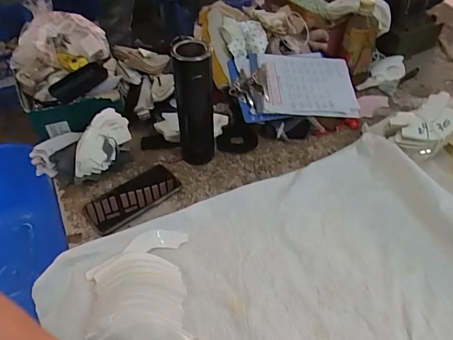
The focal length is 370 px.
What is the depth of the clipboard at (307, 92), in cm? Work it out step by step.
Opposite edges: (240, 105), (359, 104)
Actual size ≈ 24.9 cm
Size in pixels = √((359 - 240)² + (105 - 104)²) = 119 px
Distance from the camera = focal length × actual size / size in pixels = 370 × 24.9 / 119 = 77.4 cm
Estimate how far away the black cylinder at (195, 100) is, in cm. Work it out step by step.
Opposite edges: (189, 36), (197, 165)
Actual size ≈ 22.5 cm
Size in pixels = √((197 - 189)² + (165 - 36)²) = 129 px
Distance from the camera = focal length × actual size / size in pixels = 370 × 22.5 / 129 = 64.5 cm
